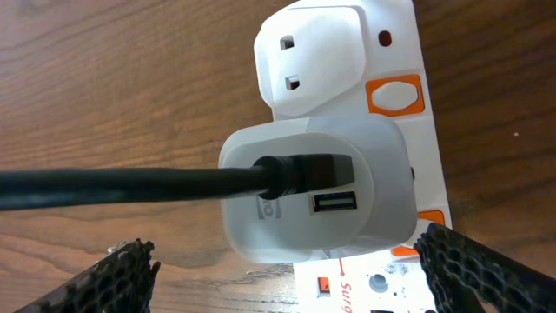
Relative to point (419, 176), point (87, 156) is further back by 0.111 metres.
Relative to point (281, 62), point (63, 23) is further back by 0.112 metres.
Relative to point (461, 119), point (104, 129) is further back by 0.091 metres.
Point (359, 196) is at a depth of 0.082 metres.
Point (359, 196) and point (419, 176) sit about 0.042 metres from each other.
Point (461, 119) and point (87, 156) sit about 0.250 metres from each other.
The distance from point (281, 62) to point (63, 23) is 0.222 metres.
